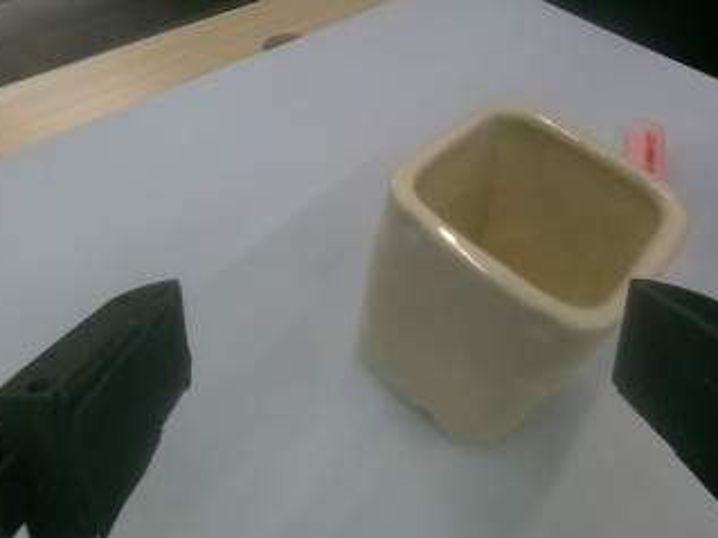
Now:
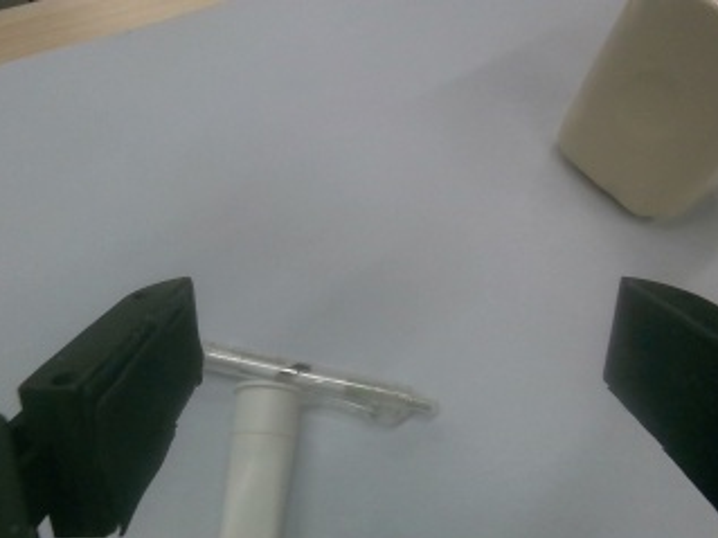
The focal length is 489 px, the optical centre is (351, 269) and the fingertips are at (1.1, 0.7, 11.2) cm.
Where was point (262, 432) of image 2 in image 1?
out of view
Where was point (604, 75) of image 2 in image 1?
[376, 295]
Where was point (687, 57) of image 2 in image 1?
[450, 304]
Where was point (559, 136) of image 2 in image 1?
[357, 338]
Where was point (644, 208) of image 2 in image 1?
[457, 433]
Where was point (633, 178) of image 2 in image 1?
[438, 407]
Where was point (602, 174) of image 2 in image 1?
[409, 392]
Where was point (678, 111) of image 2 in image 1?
[460, 356]
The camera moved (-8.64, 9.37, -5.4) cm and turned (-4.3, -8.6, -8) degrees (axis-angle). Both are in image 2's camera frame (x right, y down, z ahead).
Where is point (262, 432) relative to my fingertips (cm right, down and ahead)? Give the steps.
Match in image 1: out of view, so can't triangulate
Depth ≈ 19.1 cm
Right of the camera = (x − centre x) × depth / focal length = (262 − 351) × 19.1 / 489 = -3.5 cm
Down from the camera = (y − centre y) × depth / focal length = (432 − 269) × 19.1 / 489 = 6.4 cm
From the fingertips = (right, down, depth) − fingertips = (-3.5, 6.4, 19.1) − (1.1, 0.7, 11.2) = (-4.6, 5.7, 7.9) cm
Would the fingertips close on that exact spot? no
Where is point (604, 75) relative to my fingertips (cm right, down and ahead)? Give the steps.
Match in image 1: (376, 295)
Lens distortion: small
Corrected for the turn = (376, 295) rotated by (4.3, 8.6, 8) degrees = (449, 267)
Shift in y = 267 − 75 = 192 px
Pixels from centre = 267 − 269 = -2 px
Depth = (focal length × move down − pixels from centre × move ahead) / shift = (489 × 9.37 − (-2) × (-5.4)) / 192 = (4581.93 − 10.8) / 192 = 4571.13 / 192 = 23.8 cm
Right of the camera = (x − centre x) × depth / focal length = (604 − 351) × 23.8 / 489 = 12.3 cm
Down from the camera = (y − centre y) × depth / focal length = (75 − 269) × 23.8 / 489 = -9.4 cm
From the fingertips = (right, down, depth) − fingertips = (12.3, -9.4, 23.8) − (1.1, 0.7, 11.2) = (11.2, -10.1, 12.6) cm
Would the fingertips close on that exact spot? no
